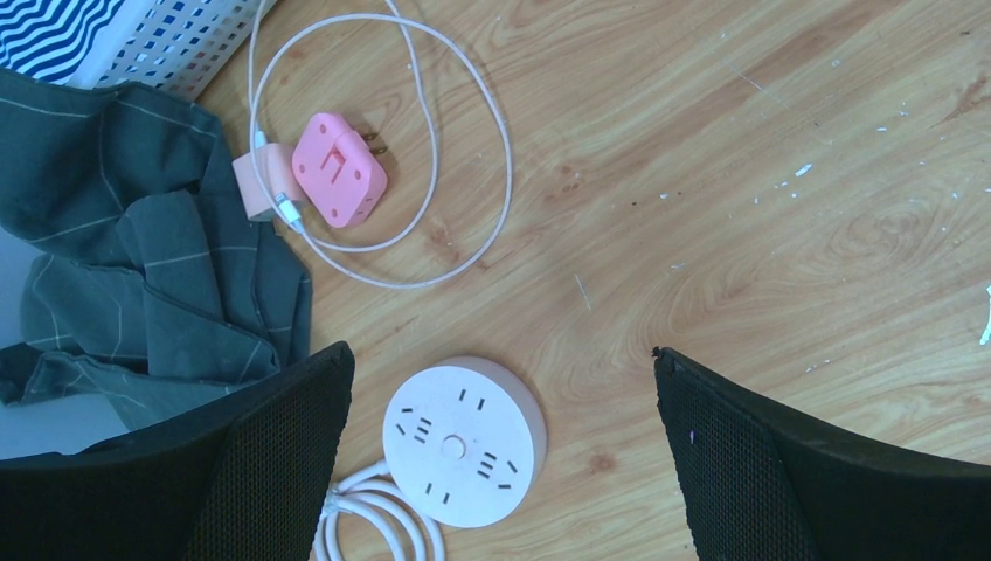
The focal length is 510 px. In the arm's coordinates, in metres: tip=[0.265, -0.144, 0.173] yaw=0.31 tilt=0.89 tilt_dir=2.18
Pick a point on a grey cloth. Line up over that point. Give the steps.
Grey cloth: pixel (170, 291)
Where the gripper would land: (597, 310)
Offset right in the image ≈ -0.250 m
Offset up in the image ≈ 0.006 m
Image right, in the arm's axes = (cos(yaw), sin(yaw)) = (cos(0.31), sin(0.31)) = (0.952, 0.305)
Image up, in the arm's axes = (-sin(yaw), cos(yaw)) = (-0.305, 0.952)
Move = offset right × image right + offset up × image up = -0.250 × (0.952, 0.305) + 0.006 × (-0.305, 0.952) = (-0.240, -0.071) m
Target = tip + move = (0.265, -0.144) + (-0.240, -0.071) = (0.025, -0.215) m
Distance to move = √((-0.240)² + (-0.071)²) = 0.250 m
Lined up to begin with (within 0.02 m)? 0.250 ≥ 0.02, so no
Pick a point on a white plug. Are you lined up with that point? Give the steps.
White plug: pixel (463, 429)
Where the gripper would land: (597, 310)
Offset right in the image ≈ -0.074 m
Offset up in the image ≈ -0.073 m
Image right, in the arm's axes = (cos(yaw), sin(yaw)) = (cos(0.31), sin(0.31)) = (0.952, 0.305)
Image up, in the arm's axes = (-sin(yaw), cos(yaw)) = (-0.305, 0.952)
Move = offset right × image right + offset up × image up = -0.074 × (0.952, 0.305) + (-0.073) × (-0.305, 0.952) = (-0.048, -0.092) m
Target = tip + move = (0.265, -0.144) + (-0.048, -0.092) = (0.217, -0.236) m
Distance to move = √((-0.048)² + (-0.092)²) = 0.104 m
Lined up (within 0.02 m)? 0.104 ≥ 0.02, so no
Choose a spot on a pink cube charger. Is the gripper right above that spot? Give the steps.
Pink cube charger: pixel (339, 172)
Where the gripper would land: (597, 310)
Offset right in the image ≈ -0.162 m
Offset up in the image ≈ 0.083 m
Image right, in the arm's axes = (cos(yaw), sin(yaw)) = (cos(0.31), sin(0.31)) = (0.952, 0.305)
Image up, in the arm's axes = (-sin(yaw), cos(yaw)) = (-0.305, 0.952)
Move = offset right × image right + offset up × image up = -0.162 × (0.952, 0.305) + 0.083 × (-0.305, 0.952) = (-0.180, 0.030) m
Target = tip + move = (0.265, -0.144) + (-0.180, 0.030) = (0.085, -0.114) m
Distance to move = √((-0.180)² + 0.030²) = 0.182 m
Lined up (within 0.02 m)? 0.182 ≥ 0.02, so no
